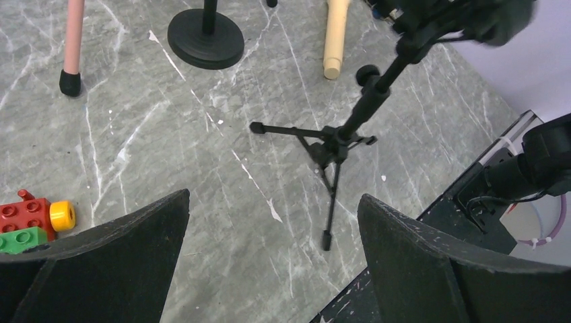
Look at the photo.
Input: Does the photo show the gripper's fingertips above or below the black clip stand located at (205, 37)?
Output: Below.
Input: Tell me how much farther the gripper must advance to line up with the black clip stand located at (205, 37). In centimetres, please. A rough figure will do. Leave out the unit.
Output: 32
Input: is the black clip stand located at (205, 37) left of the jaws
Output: Yes.
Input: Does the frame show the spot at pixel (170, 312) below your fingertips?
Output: Yes.
